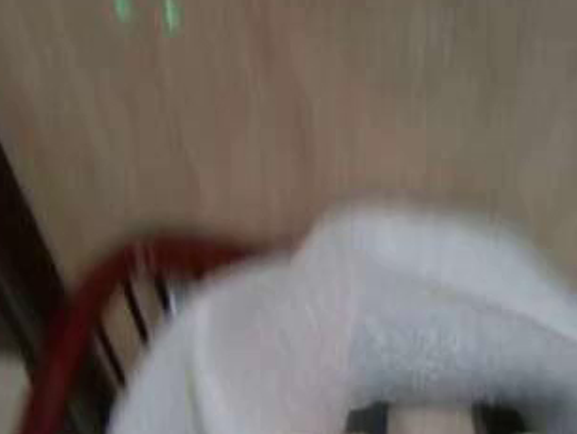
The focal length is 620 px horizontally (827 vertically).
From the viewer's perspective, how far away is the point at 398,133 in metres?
0.24

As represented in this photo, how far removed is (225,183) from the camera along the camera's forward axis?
29.2cm

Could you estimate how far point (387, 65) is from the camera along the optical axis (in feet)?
0.74

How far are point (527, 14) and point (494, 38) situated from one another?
1.3 cm

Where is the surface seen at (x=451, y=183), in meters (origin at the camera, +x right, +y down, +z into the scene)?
(0.068, -0.010, 0.247)

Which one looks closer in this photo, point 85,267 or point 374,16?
point 374,16

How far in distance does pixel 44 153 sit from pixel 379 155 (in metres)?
0.17

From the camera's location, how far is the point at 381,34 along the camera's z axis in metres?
0.22

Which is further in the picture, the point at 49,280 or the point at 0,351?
the point at 0,351

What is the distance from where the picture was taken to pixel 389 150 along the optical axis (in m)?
0.25

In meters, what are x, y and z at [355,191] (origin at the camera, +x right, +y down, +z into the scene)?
(0.030, -0.008, 0.267)

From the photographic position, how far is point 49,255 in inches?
14.69

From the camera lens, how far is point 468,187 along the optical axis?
0.25 metres

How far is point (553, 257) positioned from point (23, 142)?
25.1 cm

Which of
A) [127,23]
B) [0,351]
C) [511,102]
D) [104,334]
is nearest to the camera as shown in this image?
[511,102]

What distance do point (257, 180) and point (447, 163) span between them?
0.09 m

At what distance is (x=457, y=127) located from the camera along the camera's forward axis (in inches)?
9.08
